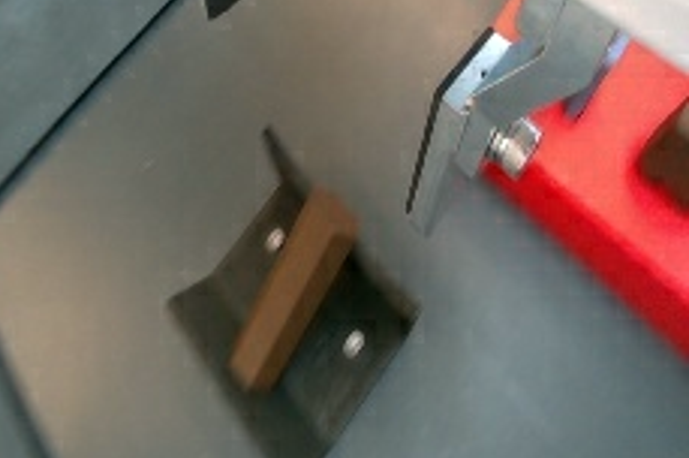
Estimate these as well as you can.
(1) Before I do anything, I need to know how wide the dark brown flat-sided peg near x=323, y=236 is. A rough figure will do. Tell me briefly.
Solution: Around 3 centimeters, I'd say.
